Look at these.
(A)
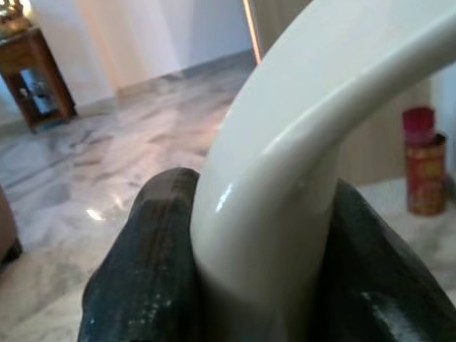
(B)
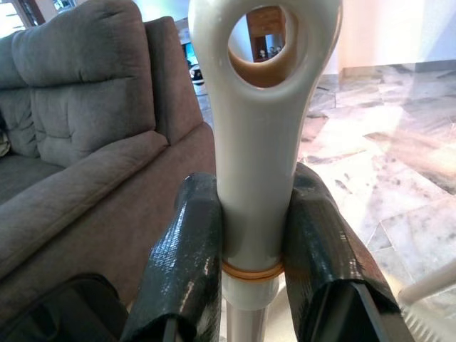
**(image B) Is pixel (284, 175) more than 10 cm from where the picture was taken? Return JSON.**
{"value": false}

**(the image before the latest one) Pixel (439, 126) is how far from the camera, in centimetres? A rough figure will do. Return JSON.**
{"value_cm": 122}

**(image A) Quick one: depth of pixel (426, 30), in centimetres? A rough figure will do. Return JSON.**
{"value_cm": 7}

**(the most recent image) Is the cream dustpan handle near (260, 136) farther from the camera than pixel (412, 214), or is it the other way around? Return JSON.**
{"value": "pixel (412, 214)"}

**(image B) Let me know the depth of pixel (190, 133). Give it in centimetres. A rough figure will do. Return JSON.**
{"value_cm": 100}

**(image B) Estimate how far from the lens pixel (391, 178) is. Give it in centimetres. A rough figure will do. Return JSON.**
{"value_cm": 123}

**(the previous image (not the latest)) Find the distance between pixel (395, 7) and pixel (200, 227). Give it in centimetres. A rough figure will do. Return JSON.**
{"value_cm": 6}

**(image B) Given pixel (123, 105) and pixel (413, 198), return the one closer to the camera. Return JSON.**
{"value": "pixel (123, 105)"}

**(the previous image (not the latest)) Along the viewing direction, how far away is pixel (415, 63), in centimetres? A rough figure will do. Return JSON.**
{"value_cm": 8}

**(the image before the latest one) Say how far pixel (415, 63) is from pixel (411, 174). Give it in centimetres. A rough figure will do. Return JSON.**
{"value_cm": 117}

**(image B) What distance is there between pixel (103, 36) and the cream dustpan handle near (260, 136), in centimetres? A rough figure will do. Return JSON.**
{"value_cm": 89}

